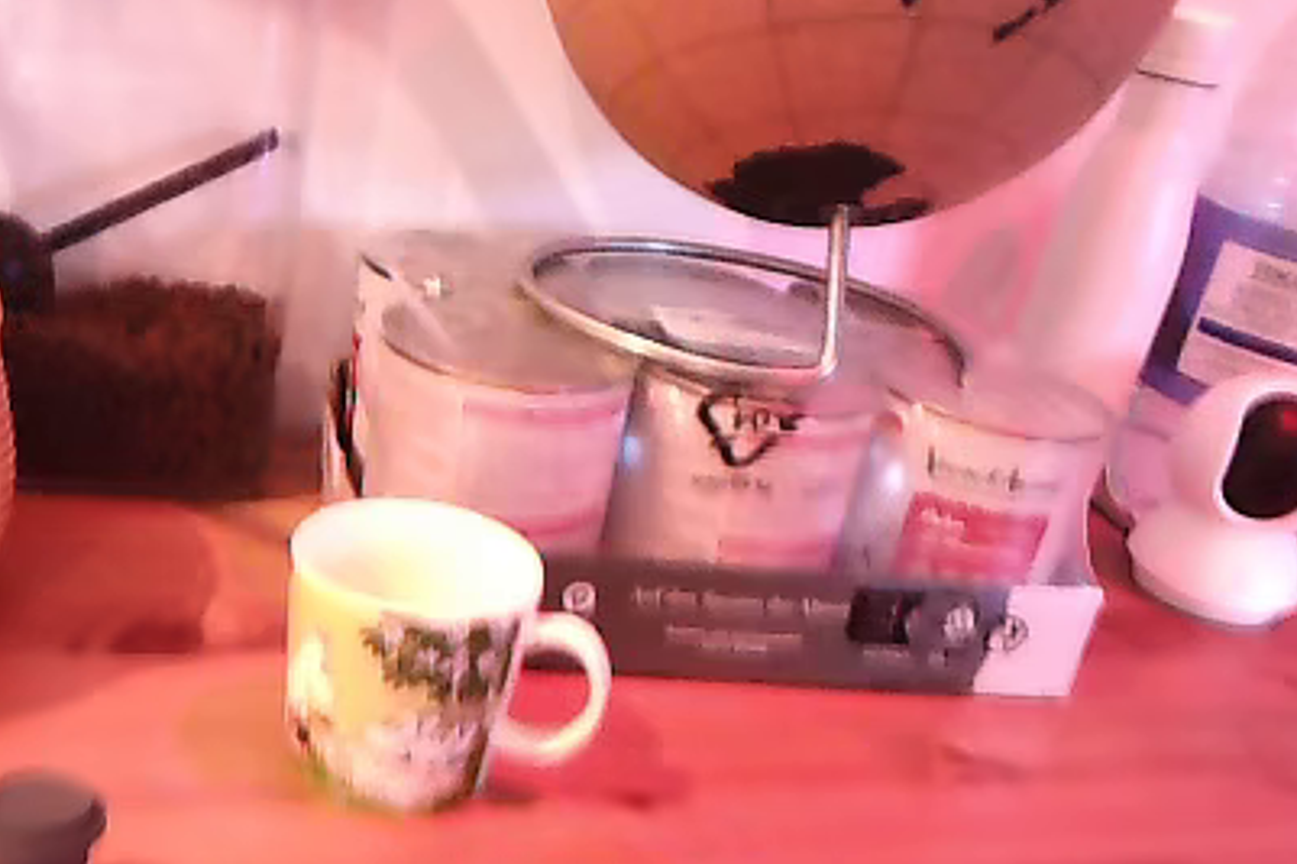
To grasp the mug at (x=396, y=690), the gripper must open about 101 millimetres.
